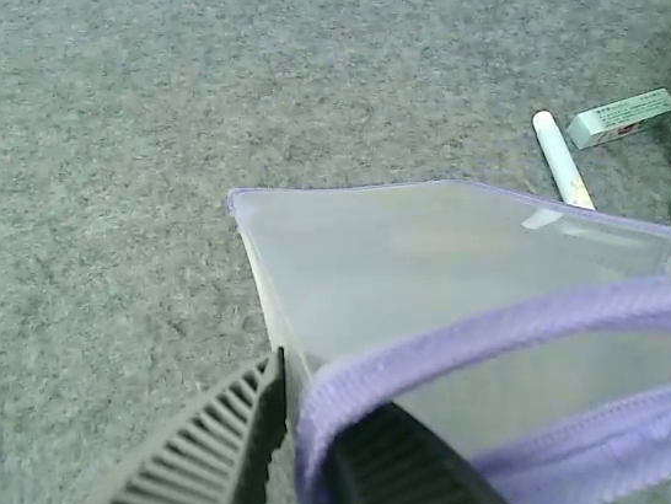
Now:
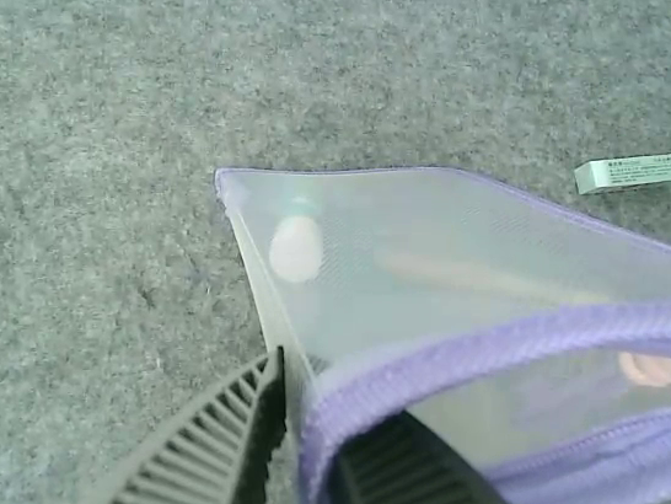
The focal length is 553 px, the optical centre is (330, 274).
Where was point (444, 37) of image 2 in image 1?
[408, 53]
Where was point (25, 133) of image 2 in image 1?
[47, 212]
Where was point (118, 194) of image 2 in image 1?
[137, 244]
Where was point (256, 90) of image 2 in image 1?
[247, 132]
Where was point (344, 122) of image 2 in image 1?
[334, 140]
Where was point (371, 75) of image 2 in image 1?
[349, 98]
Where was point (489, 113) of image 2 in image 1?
[468, 103]
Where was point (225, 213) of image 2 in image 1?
[238, 235]
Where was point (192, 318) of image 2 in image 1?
[224, 340]
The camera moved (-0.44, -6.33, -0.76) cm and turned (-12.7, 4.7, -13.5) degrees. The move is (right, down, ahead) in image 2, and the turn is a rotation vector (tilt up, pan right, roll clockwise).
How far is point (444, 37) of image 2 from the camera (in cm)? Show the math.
In image 1: (408, 53)
Lens distortion: small
Without the rotation = (408, 53) rotated by (12.7, -4.7, 13.5) degrees = (439, -77)
Parallax in y = -77 - 37 = -114 px
Pixels from centre = -77 - 274 = -351 px
Depth = (focal length · move down - pixels from centre · move ahead) / parallax = (553 · (-6.33) - (-351) · (-0.76)) / (-114) = (-3500.49 - 266.76) / (-114) = -3767.25 / (-114) = 33.0 cm
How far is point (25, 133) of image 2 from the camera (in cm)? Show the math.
In image 1: (47, 212)
Lens distortion: small
Without the rotation = (47, 212) rotated by (12.7, -4.7, 13.5) degrees = (6, -2)
Parallax in y = -2 - 133 = -135 px
Pixels from centre = -2 - 274 = -276 px
Depth = (focal length · move down - pixels from centre · move ahead) / parallax = (553 · (-6.33) - (-276) · (-0.76)) / (-135) = (-3500.49 - 209.76) / (-135) = -3710.25 / (-135) = 27.5 cm
